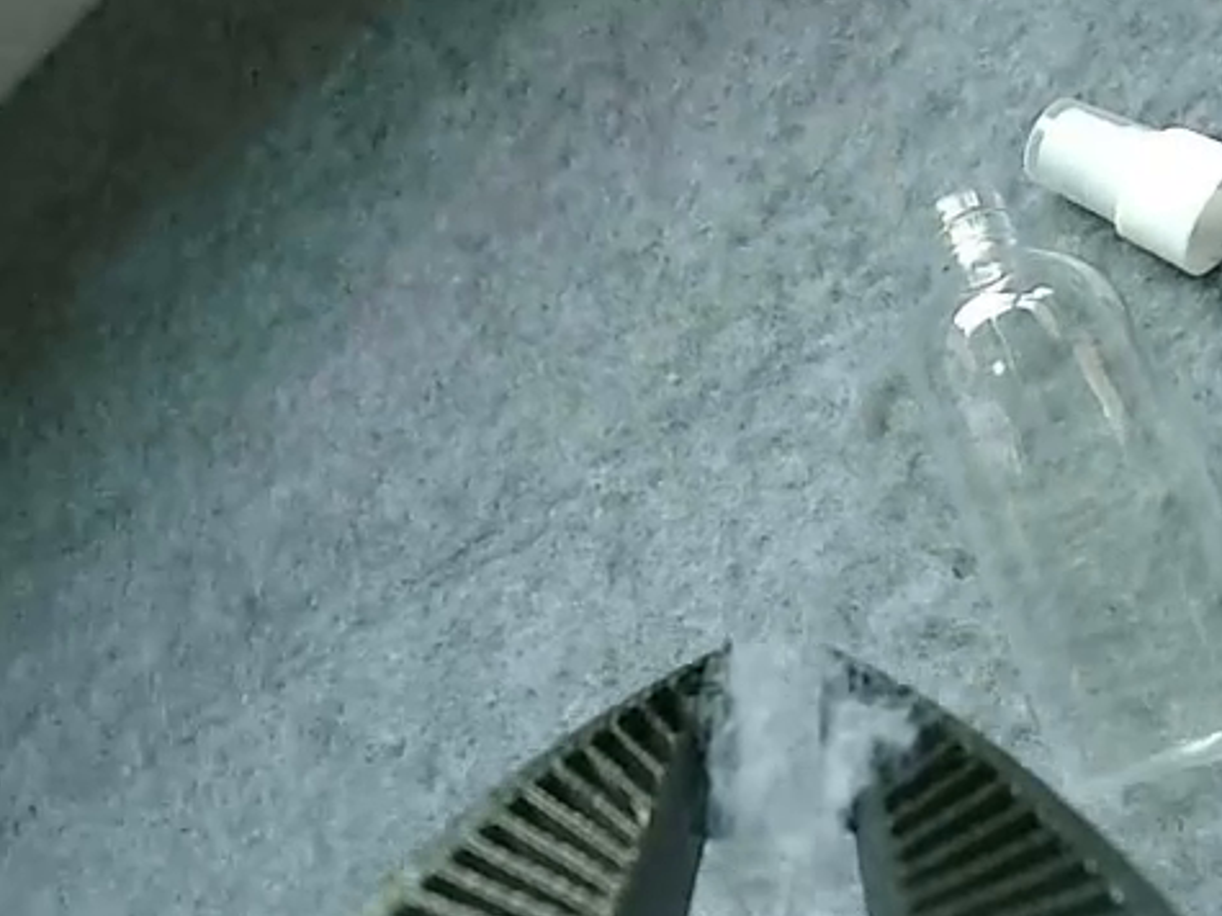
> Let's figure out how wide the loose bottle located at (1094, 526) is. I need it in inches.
Looks like 1.8 inches.
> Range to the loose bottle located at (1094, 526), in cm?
Looks like 21.3 centimetres.
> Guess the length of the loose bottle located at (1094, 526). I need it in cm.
Probably 11.6 centimetres.
